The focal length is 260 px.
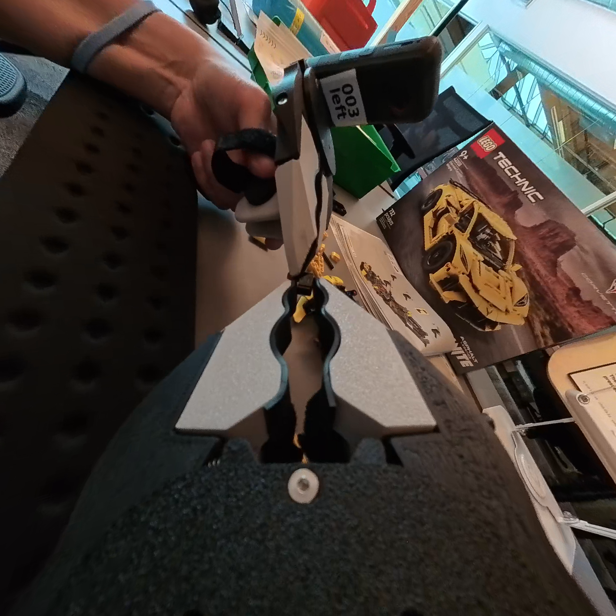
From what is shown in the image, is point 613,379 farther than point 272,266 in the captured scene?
Yes

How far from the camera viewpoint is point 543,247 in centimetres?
40.0

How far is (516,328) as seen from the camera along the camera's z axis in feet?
1.352

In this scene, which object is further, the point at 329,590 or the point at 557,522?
the point at 557,522

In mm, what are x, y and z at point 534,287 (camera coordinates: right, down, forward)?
(352, -32, 402)

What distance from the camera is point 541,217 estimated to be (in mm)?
405

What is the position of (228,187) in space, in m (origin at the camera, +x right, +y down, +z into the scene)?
(-0.056, -0.085, 0.183)

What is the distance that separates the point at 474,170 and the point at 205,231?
50.5 cm

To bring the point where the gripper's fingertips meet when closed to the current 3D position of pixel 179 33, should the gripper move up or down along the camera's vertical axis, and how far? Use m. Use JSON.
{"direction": "up", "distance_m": 0.194}

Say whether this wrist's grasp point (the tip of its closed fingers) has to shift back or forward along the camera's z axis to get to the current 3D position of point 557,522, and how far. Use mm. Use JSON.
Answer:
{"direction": "forward", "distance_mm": 267}

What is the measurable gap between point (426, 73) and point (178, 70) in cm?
18.4

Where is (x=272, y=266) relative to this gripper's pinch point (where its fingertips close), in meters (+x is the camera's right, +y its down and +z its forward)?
(-0.037, -0.029, 0.120)

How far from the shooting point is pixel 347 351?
8.6 cm

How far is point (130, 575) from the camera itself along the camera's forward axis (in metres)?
0.040

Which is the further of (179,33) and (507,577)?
(179,33)

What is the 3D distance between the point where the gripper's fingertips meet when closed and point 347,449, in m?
0.141

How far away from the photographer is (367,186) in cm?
57.1

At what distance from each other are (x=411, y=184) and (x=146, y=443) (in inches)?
150.60

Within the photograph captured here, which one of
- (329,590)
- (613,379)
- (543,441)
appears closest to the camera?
(329,590)

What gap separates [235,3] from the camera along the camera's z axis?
2.475 ft

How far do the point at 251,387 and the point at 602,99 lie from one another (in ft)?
17.065

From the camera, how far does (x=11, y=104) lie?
0.684 feet

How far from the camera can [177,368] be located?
8.0 centimetres

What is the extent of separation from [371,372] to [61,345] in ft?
0.430

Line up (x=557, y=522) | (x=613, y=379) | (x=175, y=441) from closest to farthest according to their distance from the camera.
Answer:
(x=175, y=441)
(x=613, y=379)
(x=557, y=522)

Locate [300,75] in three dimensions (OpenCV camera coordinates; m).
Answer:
(-0.005, -0.150, 0.167)

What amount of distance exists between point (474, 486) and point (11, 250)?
191mm
